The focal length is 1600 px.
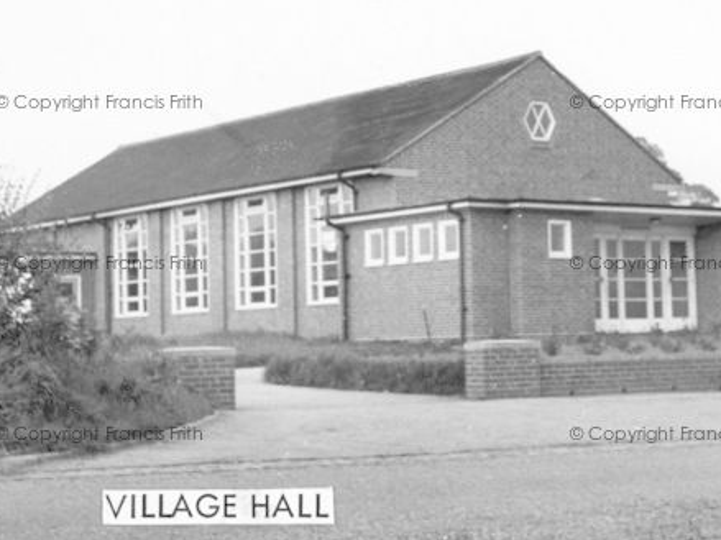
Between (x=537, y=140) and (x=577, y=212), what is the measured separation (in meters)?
4.58

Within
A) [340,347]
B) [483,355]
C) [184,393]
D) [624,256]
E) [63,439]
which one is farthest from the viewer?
[624,256]

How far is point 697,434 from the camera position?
1675cm

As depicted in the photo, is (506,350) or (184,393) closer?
(184,393)

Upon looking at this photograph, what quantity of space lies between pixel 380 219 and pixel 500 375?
543 inches

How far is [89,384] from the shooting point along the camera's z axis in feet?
52.9

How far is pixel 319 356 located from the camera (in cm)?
2523

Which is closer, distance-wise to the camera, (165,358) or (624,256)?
(165,358)

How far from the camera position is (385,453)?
1483 centimetres

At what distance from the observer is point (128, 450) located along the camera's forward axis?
48.4 feet

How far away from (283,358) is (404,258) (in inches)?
351

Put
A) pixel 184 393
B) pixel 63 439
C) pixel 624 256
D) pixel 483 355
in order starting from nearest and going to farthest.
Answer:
1. pixel 63 439
2. pixel 184 393
3. pixel 483 355
4. pixel 624 256

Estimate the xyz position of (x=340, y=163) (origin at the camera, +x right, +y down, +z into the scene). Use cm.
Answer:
(-45, -247, 3703)

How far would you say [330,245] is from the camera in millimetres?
36828

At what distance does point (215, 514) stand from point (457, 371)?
41.7 ft

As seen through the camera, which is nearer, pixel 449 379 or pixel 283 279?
pixel 449 379

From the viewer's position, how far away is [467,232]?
108ft

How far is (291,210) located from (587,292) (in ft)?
26.1

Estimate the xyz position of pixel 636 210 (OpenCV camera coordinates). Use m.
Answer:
(5.91, -1.27, 34.15)

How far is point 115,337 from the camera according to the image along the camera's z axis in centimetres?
1807

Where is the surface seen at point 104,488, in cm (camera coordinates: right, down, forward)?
(-188, 161, 1187)

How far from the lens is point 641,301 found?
36419 mm

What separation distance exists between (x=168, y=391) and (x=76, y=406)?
6.45 ft
